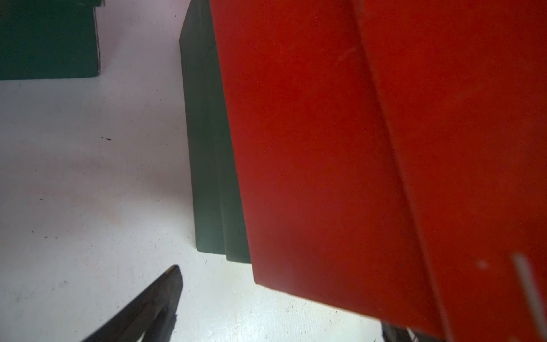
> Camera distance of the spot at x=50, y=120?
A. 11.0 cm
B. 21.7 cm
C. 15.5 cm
C.
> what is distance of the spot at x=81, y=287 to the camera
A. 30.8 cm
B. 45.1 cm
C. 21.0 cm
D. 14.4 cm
D.
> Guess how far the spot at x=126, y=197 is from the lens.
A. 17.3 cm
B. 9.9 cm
A.
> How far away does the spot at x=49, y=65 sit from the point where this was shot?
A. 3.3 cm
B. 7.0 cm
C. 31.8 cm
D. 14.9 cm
D.
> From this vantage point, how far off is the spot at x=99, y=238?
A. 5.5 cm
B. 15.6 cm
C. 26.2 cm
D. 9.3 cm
B.
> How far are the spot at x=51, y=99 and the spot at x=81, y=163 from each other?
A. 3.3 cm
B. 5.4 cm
B.
